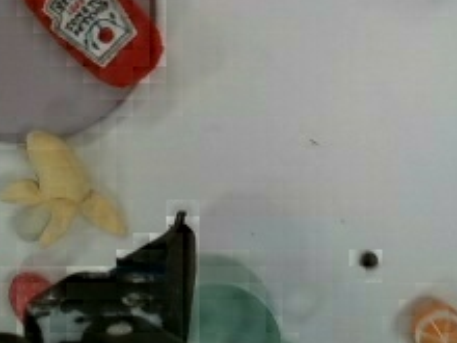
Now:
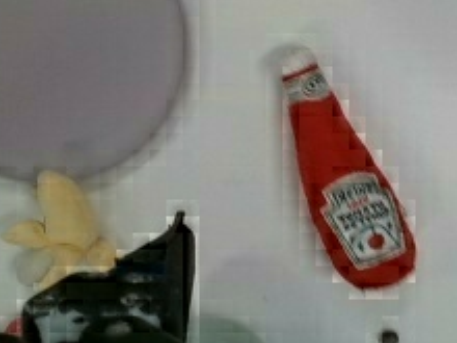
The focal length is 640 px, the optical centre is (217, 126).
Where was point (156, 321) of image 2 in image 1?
on the gripper
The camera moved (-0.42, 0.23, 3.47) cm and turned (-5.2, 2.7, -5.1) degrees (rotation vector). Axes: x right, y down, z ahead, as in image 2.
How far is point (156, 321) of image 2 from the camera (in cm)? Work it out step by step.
Match in image 1: it moves with the camera, so can't triangulate
Depth ≈ 10.9 cm
